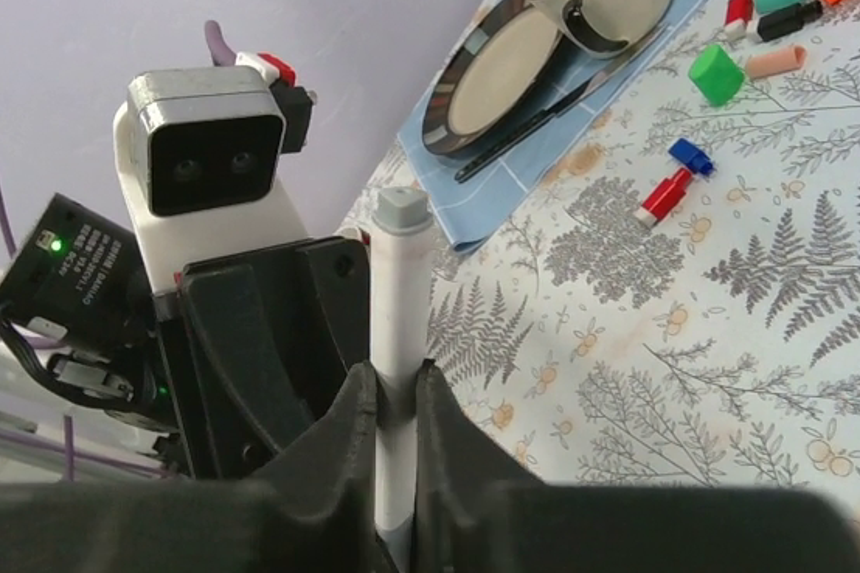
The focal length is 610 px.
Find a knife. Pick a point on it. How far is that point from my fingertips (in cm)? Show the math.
Where the fingertips would meet: pixel (401, 379), depth ~ 14.9 cm
Knife: pixel (601, 76), depth ~ 50.9 cm
Forward = object depth - fingertip depth = 50.9 - 14.9 = 36.0 cm
Right of the fingertips ~ 16.4 cm
Down from the fingertips ~ -20.7 cm
Total distance = sqrt(forward**2 + right**2 + down**2) = sqrt(36.0**2 + 16.4**2 + (-20.7)**2) = 44.6 cm
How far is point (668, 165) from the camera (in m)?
0.41
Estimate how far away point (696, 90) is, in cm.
41.6
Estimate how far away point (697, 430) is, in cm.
30.4
